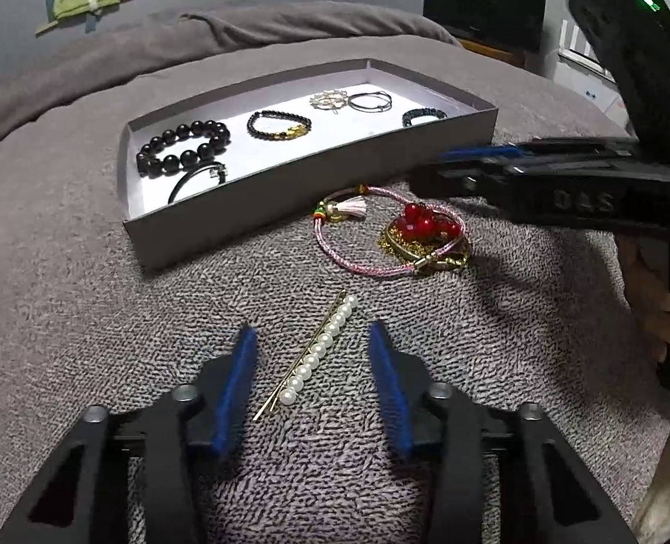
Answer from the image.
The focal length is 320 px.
Query: I want to know how far the spot at pixel 581,259 is from the camera.
[a] 0.695 m
[b] 0.326 m
[c] 0.153 m
Result: [c]
Query: Is it more than 0.47 m from the camera to the spot at pixel 245,1?
[a] Yes
[b] No
Result: [a]
Query: The spot at pixel 262,425 — depth?
[a] 0.100 m
[b] 0.202 m
Result: [a]
Query: Can you tell me whether the spot at pixel 217,268 or the spot at pixel 330,505 is closer to the camera?
[a] the spot at pixel 217,268
[b] the spot at pixel 330,505
Result: [b]
Query: How far is the spot at pixel 357,463 from where the picture was taken?
[a] 0.020 m
[b] 0.191 m
[c] 0.043 m
[d] 0.091 m
Result: [d]
Query: In this photo, does the spot at pixel 337,17 lie less than 1.1 m from the point the shot was taken from?
[a] Yes
[b] No
Result: [a]
Query: Checking: how far is the spot at pixel 330,505 from the spot at pixel 245,1?
[a] 1.015 m
[b] 2.255 m
[c] 1.513 m
[d] 0.681 m
Result: [c]
